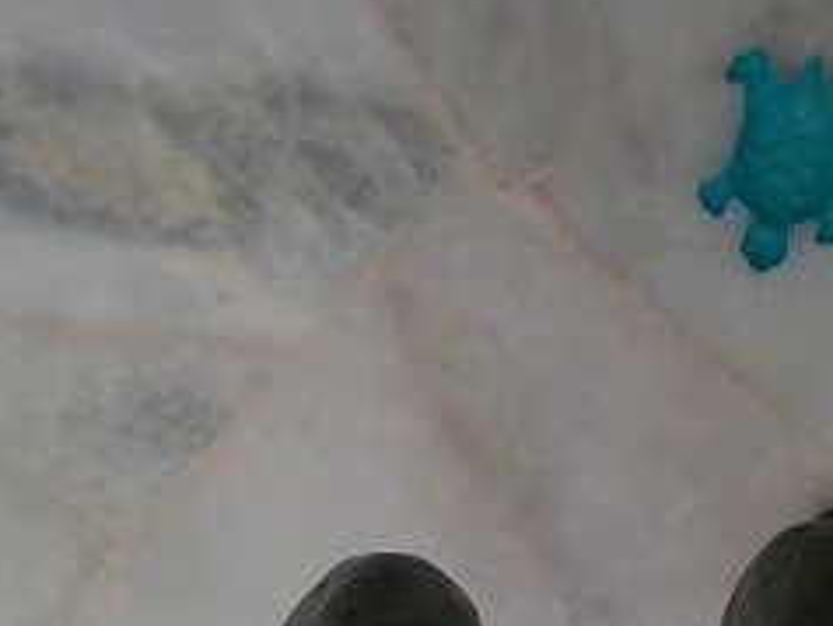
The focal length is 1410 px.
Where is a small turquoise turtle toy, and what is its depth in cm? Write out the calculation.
Location: (789, 152)
Edge pixels: (749, 264), (822, 63)
Apparent span = sqrt((822 - 749)^2 + (264 - 63)^2) = 214 px
Actual span ≈ 9.0 cm
Distance from the camera = focal length * actual span / apparent span = 1410 * 9.0 / 214 = 59.3 cm
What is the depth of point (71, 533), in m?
0.664
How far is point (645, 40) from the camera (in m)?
0.620
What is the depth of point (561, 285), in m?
0.628
